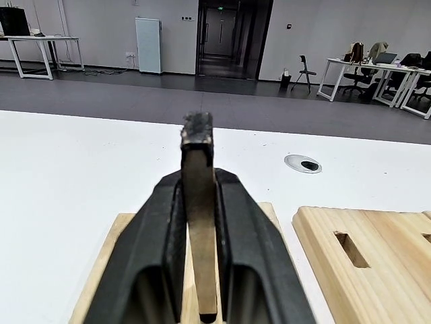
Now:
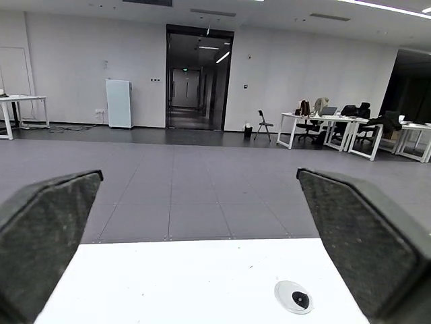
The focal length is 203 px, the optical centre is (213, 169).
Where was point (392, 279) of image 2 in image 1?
on the gripper
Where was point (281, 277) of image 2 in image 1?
[292, 153]
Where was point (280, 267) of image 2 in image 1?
[294, 148]
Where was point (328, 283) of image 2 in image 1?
[343, 162]
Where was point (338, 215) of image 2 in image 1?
on the gripper
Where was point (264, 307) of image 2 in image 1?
[271, 165]
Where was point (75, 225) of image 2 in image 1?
on the gripper
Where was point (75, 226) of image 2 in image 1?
on the gripper
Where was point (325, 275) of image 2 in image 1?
[341, 157]
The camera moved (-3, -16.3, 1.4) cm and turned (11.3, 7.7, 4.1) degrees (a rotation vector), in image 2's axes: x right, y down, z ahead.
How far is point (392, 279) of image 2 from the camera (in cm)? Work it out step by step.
Same point in image 1: it moves with the camera, so can't triangulate
Estimated depth ~ 5.1 cm
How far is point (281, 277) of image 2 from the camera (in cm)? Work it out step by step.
Same point in image 1: (292, 153)
Lens distortion: small
With the camera's turn undone = (292, 153) rotated by (-11.3, -7.7, -4.1) degrees = (262, 189)
Disparity in y = 189 - 277 = -88 px
Pixels from centre = 189 - 169 = 20 px
Depth = (focal length * move down - pixels from centre * move ahead) / disparity = (203 * (-16.3) - 20 * 1.4) / (-88) = (-3308.9 - 28) / (-88) = -3336.9 / (-88) = 37.9 cm
